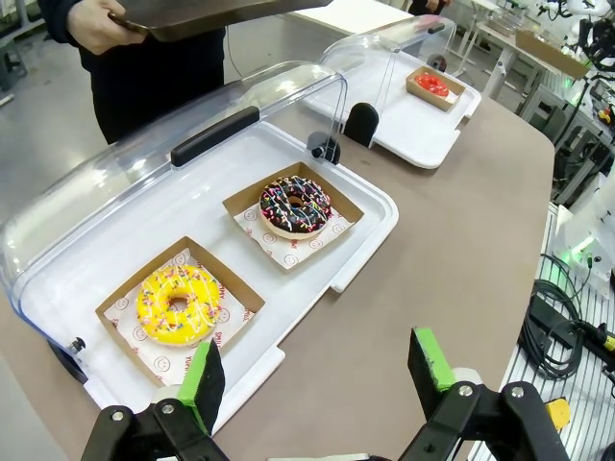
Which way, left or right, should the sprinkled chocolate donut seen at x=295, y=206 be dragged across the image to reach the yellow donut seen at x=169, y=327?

Left

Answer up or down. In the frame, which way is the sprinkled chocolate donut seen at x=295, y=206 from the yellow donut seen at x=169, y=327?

Up

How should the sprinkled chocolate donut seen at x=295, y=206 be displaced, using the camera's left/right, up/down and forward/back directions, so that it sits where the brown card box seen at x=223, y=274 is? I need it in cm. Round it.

8 cm to the left, 8 cm down, 6 cm back

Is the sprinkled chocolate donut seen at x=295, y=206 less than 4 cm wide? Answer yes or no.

No

